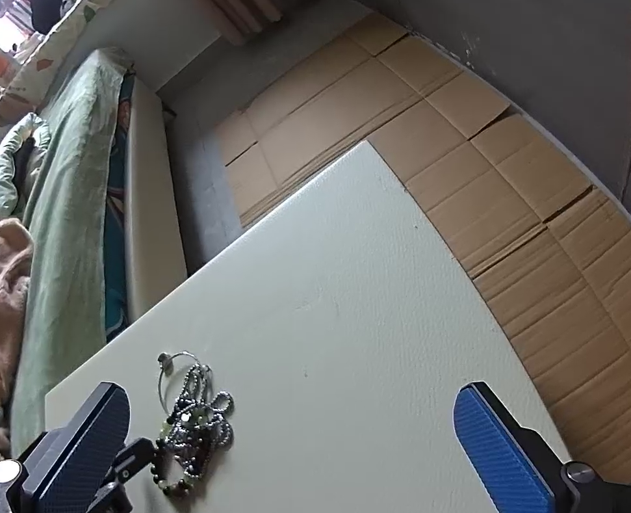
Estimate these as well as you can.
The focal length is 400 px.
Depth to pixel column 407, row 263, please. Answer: 21.2 cm.
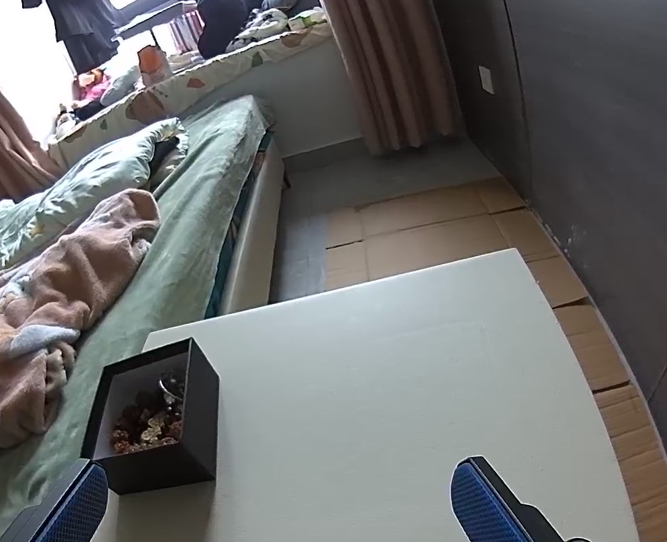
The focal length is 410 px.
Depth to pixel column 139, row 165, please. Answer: 89.0 cm.
